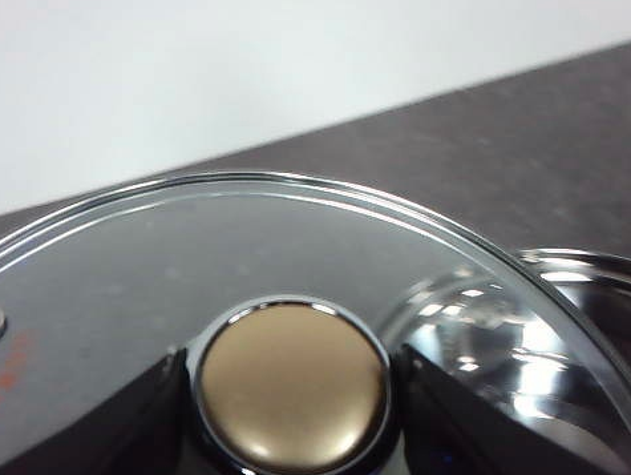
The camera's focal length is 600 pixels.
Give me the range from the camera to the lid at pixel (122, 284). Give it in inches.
7.4
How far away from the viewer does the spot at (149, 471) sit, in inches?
3.9
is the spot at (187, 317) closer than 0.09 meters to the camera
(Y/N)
N
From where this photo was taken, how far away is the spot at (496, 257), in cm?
19.6
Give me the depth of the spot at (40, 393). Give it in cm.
16.1
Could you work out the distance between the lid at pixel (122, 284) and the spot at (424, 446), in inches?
4.5
